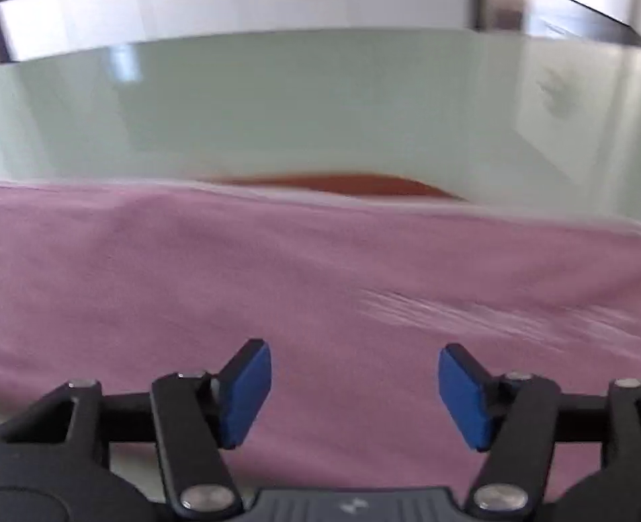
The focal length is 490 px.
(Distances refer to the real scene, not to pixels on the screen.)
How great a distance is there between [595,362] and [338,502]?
0.150 meters

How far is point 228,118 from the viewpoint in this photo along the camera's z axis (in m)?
0.340

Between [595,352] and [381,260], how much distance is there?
99 millimetres

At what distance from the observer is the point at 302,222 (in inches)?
9.50

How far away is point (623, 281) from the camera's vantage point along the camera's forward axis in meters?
0.191

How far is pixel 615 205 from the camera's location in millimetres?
236

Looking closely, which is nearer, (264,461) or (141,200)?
(264,461)

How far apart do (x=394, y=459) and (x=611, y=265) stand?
0.132 meters

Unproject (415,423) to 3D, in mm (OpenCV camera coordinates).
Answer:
(32, 55, 161)

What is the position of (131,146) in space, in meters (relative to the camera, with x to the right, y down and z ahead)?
(-0.134, -0.078, 0.326)

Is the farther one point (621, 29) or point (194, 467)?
point (621, 29)

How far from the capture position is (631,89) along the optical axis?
0.336m

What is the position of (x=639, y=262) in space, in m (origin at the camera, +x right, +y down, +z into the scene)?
(0.147, 0.003, 0.197)

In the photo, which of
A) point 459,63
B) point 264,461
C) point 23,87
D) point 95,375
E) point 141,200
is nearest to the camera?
point 264,461

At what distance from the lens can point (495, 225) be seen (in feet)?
0.741

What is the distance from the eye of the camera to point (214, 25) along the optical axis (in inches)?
60.67

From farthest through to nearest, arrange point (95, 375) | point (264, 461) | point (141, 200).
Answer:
point (141, 200) → point (95, 375) → point (264, 461)

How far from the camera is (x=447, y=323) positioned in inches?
7.46

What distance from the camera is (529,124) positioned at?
0.302m

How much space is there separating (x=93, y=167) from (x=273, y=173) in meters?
0.132

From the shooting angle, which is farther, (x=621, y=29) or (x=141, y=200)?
(x=621, y=29)

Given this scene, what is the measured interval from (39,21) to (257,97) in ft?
6.074

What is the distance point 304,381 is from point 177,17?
1.698m
